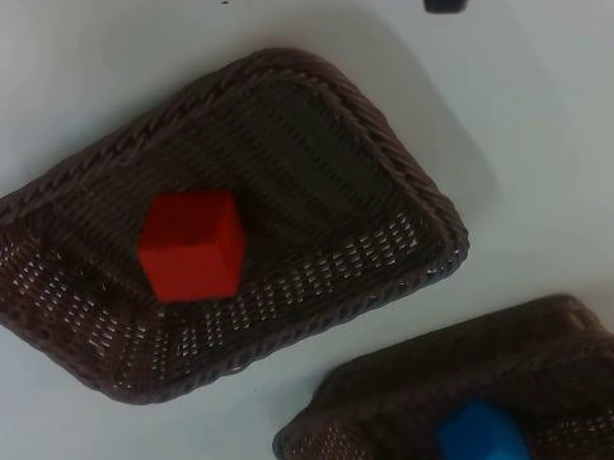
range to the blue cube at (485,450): 627 mm
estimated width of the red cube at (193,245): 68 mm
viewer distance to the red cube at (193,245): 469 mm
